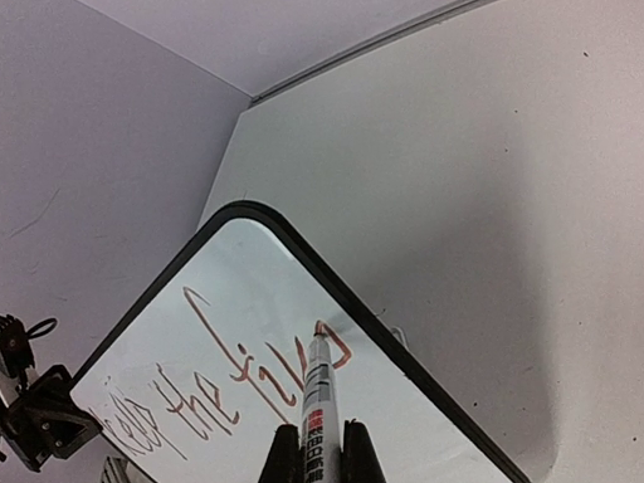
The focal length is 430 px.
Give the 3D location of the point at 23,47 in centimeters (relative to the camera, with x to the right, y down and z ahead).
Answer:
(-51.0, -32.3, 56.4)

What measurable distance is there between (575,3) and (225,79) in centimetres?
66.0

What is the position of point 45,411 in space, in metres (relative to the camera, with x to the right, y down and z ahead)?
(-0.238, 0.150, 0.305)

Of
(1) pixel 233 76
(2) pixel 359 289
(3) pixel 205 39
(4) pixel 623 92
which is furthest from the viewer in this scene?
(1) pixel 233 76

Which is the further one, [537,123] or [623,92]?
[537,123]

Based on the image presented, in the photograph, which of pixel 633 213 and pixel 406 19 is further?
pixel 406 19

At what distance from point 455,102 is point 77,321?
0.652 metres

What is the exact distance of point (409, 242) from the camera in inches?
13.68

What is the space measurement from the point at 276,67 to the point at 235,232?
61.7cm

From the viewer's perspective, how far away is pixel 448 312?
29.3 cm

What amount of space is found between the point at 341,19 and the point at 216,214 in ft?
1.567

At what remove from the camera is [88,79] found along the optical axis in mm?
641

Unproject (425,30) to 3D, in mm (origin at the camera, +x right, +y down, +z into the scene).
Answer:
(116, -233, 433)

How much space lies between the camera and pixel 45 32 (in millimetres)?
585

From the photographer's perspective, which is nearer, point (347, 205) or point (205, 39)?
point (347, 205)

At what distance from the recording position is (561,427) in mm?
202

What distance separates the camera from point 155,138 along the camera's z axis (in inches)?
28.38

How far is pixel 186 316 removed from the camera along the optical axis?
0.195 meters

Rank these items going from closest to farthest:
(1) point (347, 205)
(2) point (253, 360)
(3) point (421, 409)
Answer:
(3) point (421, 409), (2) point (253, 360), (1) point (347, 205)

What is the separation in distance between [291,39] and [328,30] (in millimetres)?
74

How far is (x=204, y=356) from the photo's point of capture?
0.669ft

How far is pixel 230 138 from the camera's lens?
80.9 cm

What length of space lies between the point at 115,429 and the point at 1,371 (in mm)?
125
